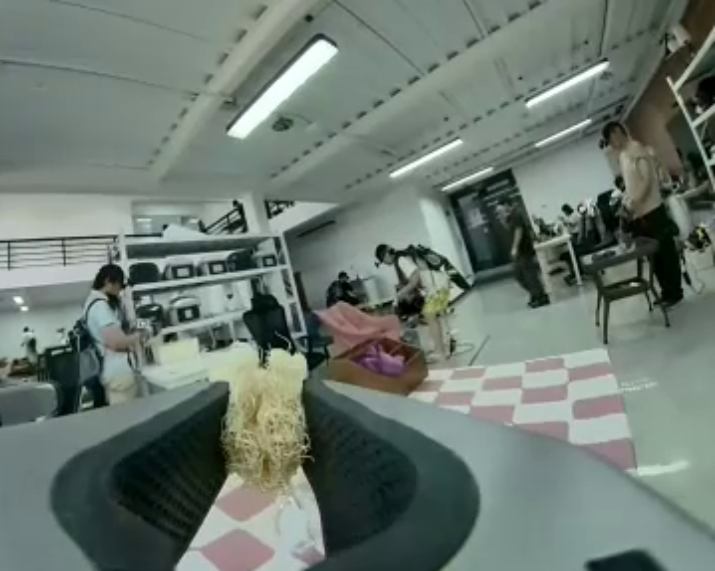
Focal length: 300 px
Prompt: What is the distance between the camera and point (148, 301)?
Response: 2.51 m.

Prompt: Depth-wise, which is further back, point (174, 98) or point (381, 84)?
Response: Point (381, 84).

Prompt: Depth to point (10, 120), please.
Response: 1.11 m.

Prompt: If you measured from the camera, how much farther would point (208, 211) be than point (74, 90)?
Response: 4.27 m.

